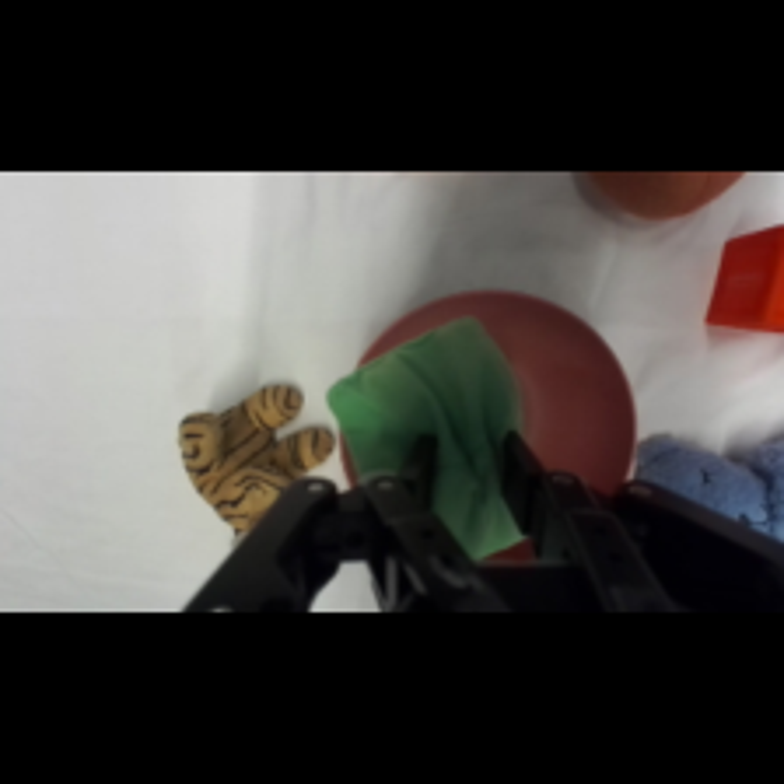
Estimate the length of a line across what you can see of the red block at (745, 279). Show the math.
True size ≈ 5.8 cm
Opposite edges: (745, 236), (745, 327)
Size in the image = 327 − 236 = 91 px
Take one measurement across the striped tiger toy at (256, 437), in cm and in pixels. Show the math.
True size ≈ 9.0 cm
Opposite edges: (201, 490), (300, 396)
Size in the image = √((300 − 201)² + (490 − 396)²) = 137 px
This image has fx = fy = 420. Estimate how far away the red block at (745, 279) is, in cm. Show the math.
Distance from the camera = focal length × true size / size in the image = 420 × 5.8 / 91 = 26.8 cm
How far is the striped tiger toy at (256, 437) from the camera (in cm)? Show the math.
Distance from the camera = focal length × true size / size in the image = 420 × 9.0 / 137 = 27.6 cm
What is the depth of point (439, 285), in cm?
30.0
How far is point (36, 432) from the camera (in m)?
0.34
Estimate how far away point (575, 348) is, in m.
0.26
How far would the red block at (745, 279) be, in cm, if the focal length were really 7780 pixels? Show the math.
Distance from the camera = focal length × true size / size in the image = 7780 × 5.8 / 91 = 495.9 cm
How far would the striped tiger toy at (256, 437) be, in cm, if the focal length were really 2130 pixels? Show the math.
Distance from the camera = focal length × true size / size in the image = 2130 × 9.0 / 137 = 139.9 cm
